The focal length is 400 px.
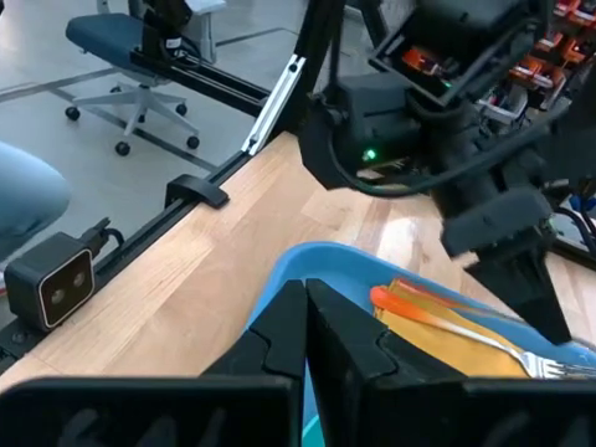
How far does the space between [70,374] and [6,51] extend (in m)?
2.774

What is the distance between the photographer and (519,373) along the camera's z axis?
0.347 m

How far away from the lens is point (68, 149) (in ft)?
5.537

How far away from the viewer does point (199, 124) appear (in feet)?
7.252

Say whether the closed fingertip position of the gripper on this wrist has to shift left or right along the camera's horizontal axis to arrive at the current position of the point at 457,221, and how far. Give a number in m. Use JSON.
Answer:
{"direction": "right", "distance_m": 0.085}

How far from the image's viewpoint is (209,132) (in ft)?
7.180

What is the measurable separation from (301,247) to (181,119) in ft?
6.205

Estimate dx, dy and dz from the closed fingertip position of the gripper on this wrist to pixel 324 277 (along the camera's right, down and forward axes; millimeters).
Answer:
(23, 30, 263)

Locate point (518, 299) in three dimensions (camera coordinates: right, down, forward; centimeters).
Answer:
(14.4, 5.0, 27.5)

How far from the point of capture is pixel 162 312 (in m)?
0.289

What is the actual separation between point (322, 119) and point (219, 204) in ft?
0.570

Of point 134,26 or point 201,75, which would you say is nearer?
point 201,75

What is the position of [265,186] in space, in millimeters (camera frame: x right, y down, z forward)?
(-39, -42, 467)

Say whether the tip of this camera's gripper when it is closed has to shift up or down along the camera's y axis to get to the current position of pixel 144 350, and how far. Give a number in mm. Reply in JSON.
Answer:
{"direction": "down", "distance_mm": 67}

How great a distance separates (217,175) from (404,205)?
0.805 ft

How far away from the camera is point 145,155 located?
1.826 metres

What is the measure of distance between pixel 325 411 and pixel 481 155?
234mm

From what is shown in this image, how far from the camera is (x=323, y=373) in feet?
0.274

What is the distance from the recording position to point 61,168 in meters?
1.576

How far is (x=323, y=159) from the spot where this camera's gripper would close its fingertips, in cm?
17.8

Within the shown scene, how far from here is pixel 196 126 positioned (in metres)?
2.191

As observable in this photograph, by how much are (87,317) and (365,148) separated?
219 mm

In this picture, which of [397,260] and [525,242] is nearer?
[525,242]

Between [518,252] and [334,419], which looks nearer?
[334,419]

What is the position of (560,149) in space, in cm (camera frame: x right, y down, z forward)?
(16.5, -4.7, 26.9)

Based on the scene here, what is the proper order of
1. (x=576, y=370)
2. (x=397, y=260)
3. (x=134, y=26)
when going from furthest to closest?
1. (x=134, y=26)
2. (x=397, y=260)
3. (x=576, y=370)

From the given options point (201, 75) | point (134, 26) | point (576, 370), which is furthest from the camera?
point (134, 26)
